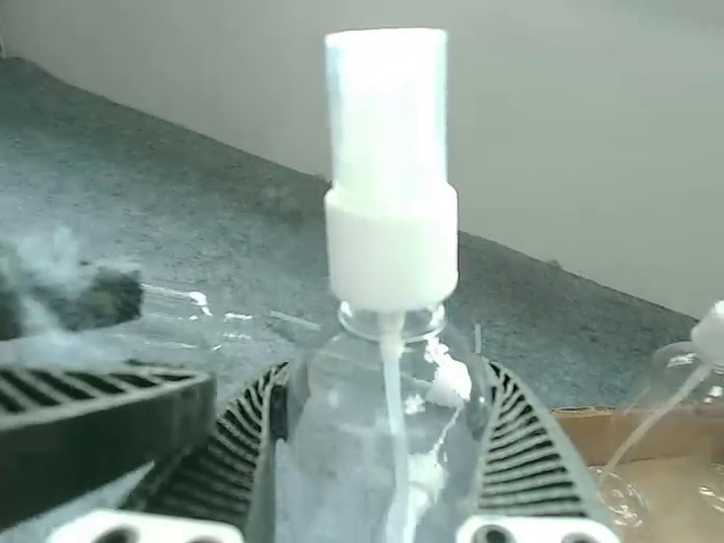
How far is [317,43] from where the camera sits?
46.2 centimetres

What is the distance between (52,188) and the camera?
1.350 ft

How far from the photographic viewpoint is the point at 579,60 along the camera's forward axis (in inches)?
15.12

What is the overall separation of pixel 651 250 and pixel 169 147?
45.9 cm

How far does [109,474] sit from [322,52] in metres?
0.451

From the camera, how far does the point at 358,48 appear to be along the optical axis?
0.068 m

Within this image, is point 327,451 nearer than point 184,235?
Yes

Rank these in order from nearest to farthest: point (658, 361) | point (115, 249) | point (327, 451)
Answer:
1. point (327, 451)
2. point (658, 361)
3. point (115, 249)

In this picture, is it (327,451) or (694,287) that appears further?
(694,287)

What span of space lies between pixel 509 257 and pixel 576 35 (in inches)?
7.14

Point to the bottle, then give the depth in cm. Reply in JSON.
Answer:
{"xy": [373, 430], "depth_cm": 8.6}

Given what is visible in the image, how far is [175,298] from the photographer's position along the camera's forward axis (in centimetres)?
32.8

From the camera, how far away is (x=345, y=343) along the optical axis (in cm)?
9.2

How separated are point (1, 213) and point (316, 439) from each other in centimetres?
38.7

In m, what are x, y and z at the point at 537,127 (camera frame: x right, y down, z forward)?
(0.132, -0.118, 0.416)

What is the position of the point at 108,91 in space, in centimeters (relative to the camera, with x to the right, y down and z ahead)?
(-30.8, -20.9, 59.1)

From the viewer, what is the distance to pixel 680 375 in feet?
0.695

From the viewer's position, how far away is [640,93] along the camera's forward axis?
1.238 ft
